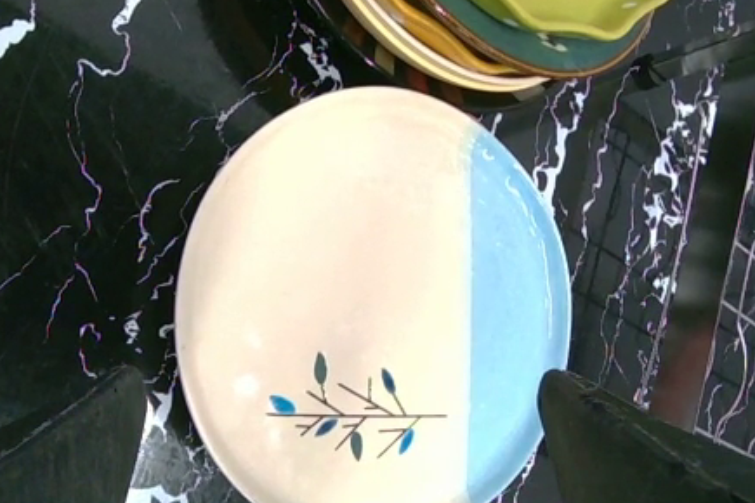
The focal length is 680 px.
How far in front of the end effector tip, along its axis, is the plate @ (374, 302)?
11.6 centimeters

